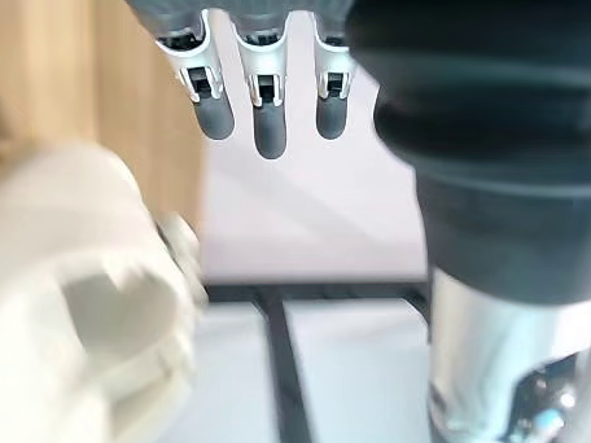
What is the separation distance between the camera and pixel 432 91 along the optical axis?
0.154ft

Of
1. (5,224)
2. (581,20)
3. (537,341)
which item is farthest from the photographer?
(5,224)

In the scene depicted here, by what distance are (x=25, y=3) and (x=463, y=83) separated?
17.8 cm

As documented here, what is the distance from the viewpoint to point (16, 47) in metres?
0.15

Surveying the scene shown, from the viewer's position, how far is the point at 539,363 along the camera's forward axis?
65 mm

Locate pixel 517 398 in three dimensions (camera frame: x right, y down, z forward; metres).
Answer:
(0.040, 0.032, 0.071)

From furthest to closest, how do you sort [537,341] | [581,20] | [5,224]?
[5,224]
[537,341]
[581,20]

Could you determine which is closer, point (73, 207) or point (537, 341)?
point (537, 341)

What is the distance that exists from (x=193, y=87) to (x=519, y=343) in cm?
12.8

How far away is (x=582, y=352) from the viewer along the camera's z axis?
6.6cm

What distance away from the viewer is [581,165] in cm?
4.4

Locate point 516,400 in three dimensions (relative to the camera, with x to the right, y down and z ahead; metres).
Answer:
(0.040, 0.032, 0.071)

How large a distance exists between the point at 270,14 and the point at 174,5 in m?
0.02

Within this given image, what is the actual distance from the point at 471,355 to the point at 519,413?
0.02 metres

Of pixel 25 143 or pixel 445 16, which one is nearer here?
pixel 445 16

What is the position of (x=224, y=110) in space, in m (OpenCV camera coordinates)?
(-0.030, -0.047, 0.163)

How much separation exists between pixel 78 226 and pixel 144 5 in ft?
0.33

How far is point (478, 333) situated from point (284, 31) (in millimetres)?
100

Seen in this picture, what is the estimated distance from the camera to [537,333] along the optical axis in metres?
0.06

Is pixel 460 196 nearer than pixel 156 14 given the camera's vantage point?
Yes

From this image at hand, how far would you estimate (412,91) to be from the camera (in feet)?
0.16

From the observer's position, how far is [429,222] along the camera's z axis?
0.201ft

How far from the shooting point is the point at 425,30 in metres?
0.04
